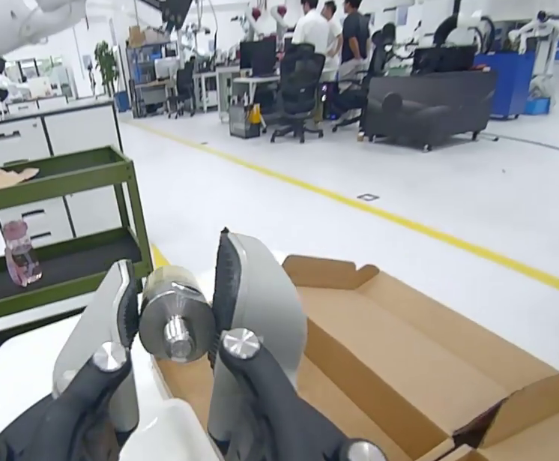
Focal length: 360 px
Verify: the surface at (482, 148) has smaller depth from the camera than the surface at (488, 179). (Y/N) Answer: N.
Which one's nearer, the surface at (414, 354) or the surface at (488, 76)? Answer: surface at (414, 354)
Which is further off, the surface at (234, 217) or the surface at (358, 398)? Answer: surface at (234, 217)
From where this photo was taken, how far away is the surface at (112, 254) (m)? Roughly is fine. Answer: 1.1
How far apart are the surface at (488, 179) and the surface at (488, 76) in real space, point to point (m)? Roughly is fine. Answer: 0.9
